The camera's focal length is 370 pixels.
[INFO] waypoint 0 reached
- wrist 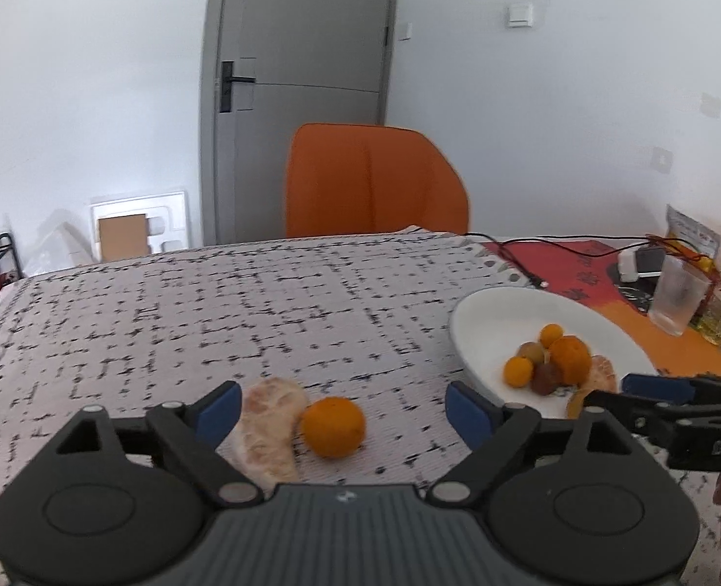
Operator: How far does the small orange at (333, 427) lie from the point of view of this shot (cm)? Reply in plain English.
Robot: 19.5 centimetres, roughly.
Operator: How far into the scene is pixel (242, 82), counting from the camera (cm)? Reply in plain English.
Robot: Somewhere near 132.6 centimetres.
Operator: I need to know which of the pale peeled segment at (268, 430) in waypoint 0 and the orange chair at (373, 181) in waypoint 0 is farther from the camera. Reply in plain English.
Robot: The orange chair is deeper.
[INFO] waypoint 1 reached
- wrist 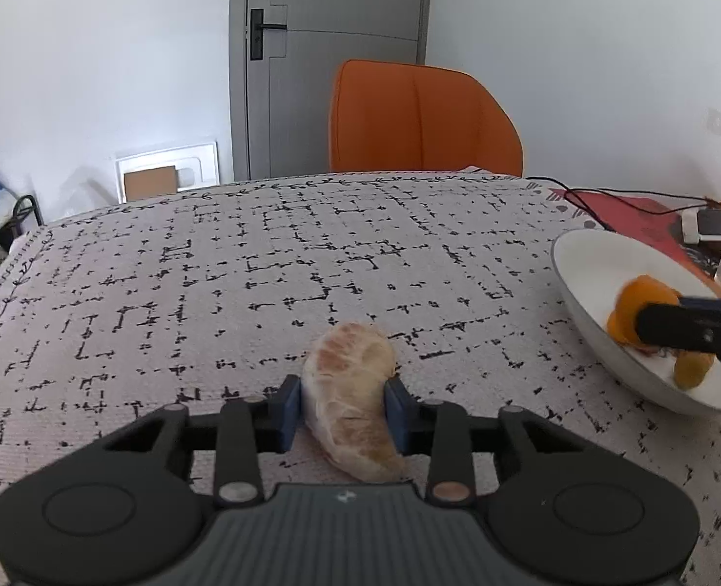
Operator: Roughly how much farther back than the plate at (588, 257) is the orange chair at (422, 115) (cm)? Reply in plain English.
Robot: Around 45.5 centimetres deeper.
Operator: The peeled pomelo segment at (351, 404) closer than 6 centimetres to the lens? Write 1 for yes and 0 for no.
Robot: 0
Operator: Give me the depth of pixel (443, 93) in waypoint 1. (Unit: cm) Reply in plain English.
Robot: It's about 70.6 centimetres away.
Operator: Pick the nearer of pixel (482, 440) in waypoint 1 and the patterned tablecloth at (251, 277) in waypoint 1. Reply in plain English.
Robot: Pixel (482, 440) in waypoint 1 is closer to the camera.
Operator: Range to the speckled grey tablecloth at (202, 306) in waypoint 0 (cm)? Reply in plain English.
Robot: Depth: 32.7 centimetres.
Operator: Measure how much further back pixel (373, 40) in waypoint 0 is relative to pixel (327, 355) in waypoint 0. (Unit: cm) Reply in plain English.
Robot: Depth difference is 116.9 centimetres.
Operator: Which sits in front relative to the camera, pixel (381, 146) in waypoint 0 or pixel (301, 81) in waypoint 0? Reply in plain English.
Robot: Pretty sure it's pixel (381, 146) in waypoint 0.
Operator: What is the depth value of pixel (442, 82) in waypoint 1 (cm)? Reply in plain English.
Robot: Roughly 70.4 centimetres.
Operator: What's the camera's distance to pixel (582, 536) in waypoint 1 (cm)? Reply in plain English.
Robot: About 4.1 centimetres.
